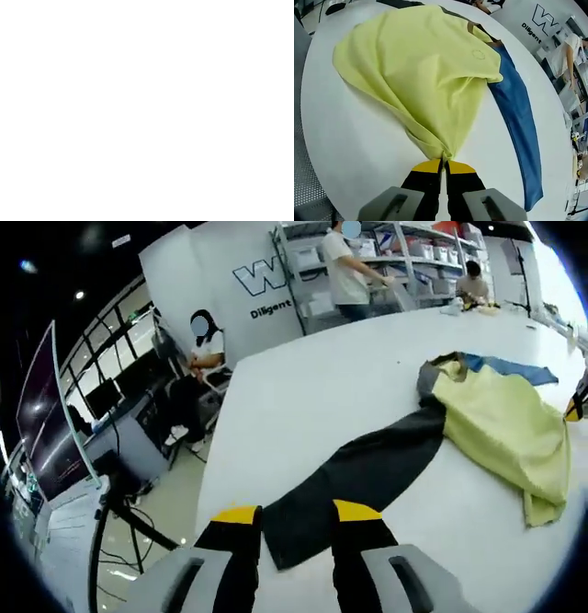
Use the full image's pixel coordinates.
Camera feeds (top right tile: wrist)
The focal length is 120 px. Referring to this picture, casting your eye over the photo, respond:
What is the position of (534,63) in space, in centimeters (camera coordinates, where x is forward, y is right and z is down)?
(52.5, 60.9, -30.2)

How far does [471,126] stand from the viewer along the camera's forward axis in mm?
156

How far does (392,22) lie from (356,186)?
273 millimetres

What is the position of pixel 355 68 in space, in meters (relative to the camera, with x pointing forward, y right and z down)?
(0.125, -0.123, -0.059)

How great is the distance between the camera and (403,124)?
0.13 metres

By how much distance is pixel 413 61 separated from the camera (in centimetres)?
14.3

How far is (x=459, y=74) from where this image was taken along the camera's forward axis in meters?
0.15

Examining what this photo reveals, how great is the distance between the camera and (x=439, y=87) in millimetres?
143

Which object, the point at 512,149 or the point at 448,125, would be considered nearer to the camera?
the point at 448,125

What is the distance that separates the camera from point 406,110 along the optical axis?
0.12m

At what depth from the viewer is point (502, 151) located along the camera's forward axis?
0.522ft

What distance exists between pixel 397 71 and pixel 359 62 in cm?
6.7

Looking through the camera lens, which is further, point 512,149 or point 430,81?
point 512,149

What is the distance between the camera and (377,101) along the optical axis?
129 millimetres

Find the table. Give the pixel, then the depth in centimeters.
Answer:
(346,135), 9.8 centimeters

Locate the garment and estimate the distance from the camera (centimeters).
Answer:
(422, 63), 13.4 centimeters

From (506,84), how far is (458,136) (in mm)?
167

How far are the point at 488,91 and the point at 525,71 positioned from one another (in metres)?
0.31
